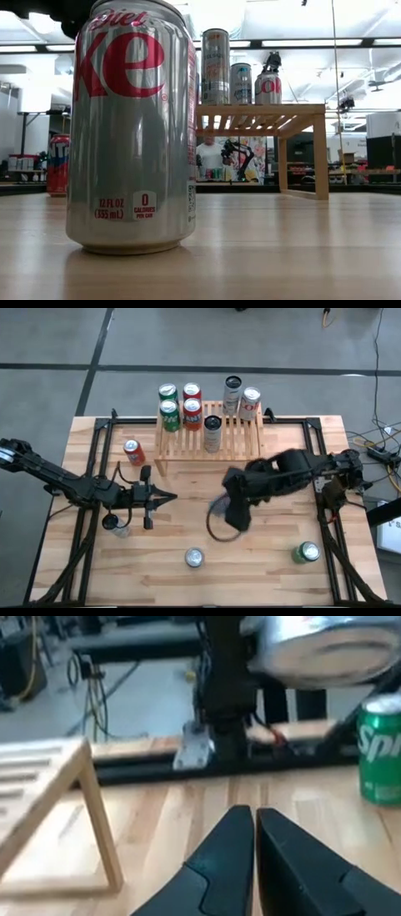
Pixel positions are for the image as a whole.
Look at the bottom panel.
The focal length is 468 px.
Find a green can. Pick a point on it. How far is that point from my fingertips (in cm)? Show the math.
Where the fingertips would meet: at (254, 826), depth: about 11.0 cm
Green can: at (388, 751), depth: about 51.9 cm
Forward = object depth - fingertip depth = 51.9 - 11.0 = 40.9 cm
Right of the fingertips: about 18.8 cm
Down from the fingertips: about -1.2 cm
Distance = sqrt(forward^2 + right^2 + down^2) = sqrt(40.9^2 + 18.8^2 + (-1.2)^2) = 45.0 cm
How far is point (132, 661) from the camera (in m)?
1.085
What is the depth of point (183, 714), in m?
3.219
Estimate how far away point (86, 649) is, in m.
1.108
